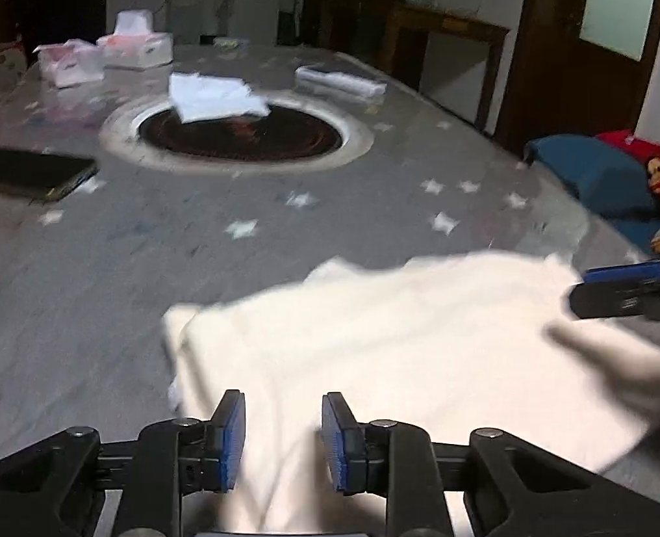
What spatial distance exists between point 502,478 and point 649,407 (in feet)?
0.768

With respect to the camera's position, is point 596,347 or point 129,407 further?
point 596,347

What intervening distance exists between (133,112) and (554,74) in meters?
2.514

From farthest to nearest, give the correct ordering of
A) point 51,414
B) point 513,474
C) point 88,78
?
point 88,78
point 51,414
point 513,474

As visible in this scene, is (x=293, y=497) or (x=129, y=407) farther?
(x=129, y=407)

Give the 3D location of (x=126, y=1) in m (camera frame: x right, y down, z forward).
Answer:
(-1.913, -2.643, 3.900)

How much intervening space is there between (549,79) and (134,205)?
2.640 metres

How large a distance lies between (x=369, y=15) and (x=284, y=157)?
6.820 ft

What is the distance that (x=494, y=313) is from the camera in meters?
0.266

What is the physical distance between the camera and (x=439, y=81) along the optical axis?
298.1 centimetres

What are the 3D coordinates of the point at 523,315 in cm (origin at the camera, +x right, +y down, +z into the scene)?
(11.4, 2.7, 26.8)

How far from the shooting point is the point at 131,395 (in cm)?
20.9

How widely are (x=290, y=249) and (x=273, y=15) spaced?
4.620 m

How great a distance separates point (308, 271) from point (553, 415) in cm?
17.5

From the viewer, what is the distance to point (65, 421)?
0.188 meters

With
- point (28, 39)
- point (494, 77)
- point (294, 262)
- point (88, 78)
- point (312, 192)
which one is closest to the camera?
point (294, 262)

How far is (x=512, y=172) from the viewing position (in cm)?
55.0

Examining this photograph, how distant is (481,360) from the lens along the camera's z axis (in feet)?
0.772

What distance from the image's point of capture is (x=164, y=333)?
24.7cm

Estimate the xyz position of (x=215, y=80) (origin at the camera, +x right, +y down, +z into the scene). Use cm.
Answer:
(-16.5, -28.1, 66.9)

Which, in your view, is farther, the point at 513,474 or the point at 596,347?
the point at 596,347

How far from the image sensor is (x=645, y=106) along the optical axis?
5.472ft

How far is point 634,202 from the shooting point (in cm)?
128.7
